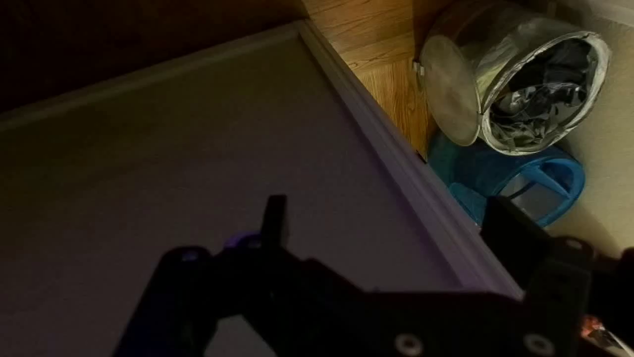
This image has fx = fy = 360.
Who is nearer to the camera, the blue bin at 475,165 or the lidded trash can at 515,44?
the lidded trash can

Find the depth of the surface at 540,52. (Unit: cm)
about 114.8 cm

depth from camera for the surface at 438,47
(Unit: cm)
about 139.6 cm

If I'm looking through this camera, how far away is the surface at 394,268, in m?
about 0.484 m

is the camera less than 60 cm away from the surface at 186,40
no

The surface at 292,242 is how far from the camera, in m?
about 0.555 m

